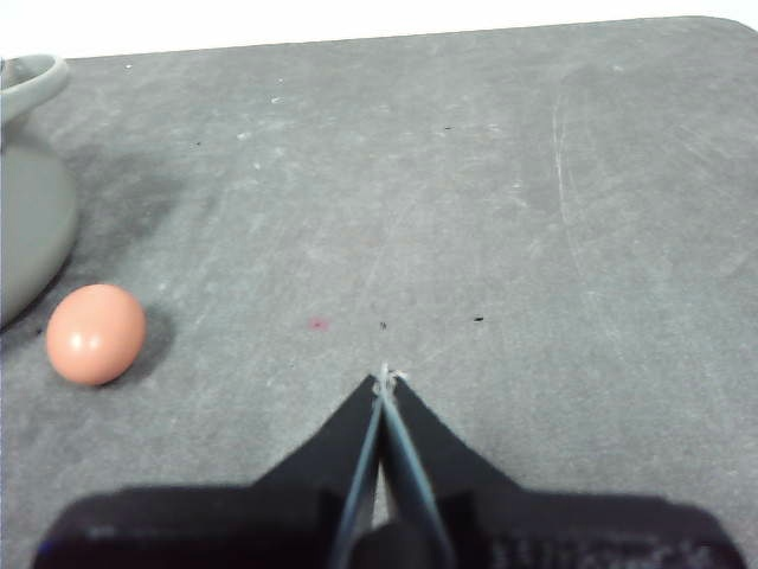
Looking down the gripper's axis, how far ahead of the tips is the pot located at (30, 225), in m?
0.167 metres.
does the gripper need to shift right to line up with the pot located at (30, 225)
No.
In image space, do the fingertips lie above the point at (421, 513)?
Yes.
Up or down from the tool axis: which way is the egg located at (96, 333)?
Down.
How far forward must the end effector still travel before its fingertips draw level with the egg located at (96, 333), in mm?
111 millimetres.
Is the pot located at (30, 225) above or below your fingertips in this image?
Above.
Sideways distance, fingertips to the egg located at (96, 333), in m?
0.136 metres left.
